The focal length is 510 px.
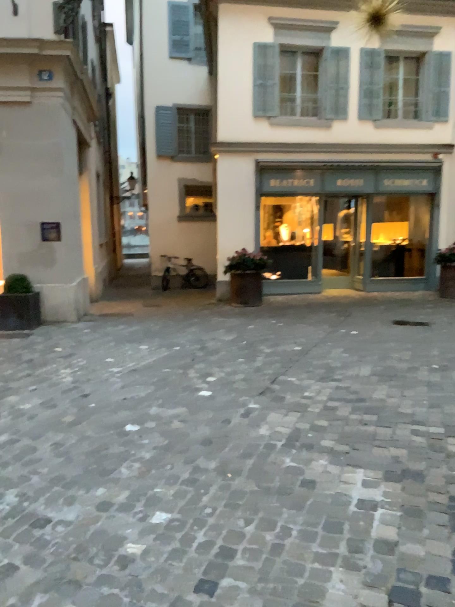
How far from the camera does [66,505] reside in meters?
2.51

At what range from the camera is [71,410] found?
3777mm

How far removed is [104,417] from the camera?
11.9ft

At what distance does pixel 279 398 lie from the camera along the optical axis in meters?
4.00

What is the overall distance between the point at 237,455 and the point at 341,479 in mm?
634

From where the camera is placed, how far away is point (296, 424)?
3467mm

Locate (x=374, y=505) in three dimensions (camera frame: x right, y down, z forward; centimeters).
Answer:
(72, 101, 246)

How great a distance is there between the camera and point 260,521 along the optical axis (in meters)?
2.34

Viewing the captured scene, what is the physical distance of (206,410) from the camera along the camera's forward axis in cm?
375

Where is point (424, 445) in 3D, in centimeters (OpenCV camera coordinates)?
(120, 90, 307)

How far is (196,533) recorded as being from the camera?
7.43 feet

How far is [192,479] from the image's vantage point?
108 inches

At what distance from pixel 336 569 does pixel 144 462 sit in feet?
4.27

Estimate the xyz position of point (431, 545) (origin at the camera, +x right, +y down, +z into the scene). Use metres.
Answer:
(0.88, 1.06, 2.17)

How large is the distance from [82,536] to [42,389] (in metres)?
2.23

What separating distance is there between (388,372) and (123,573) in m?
3.24
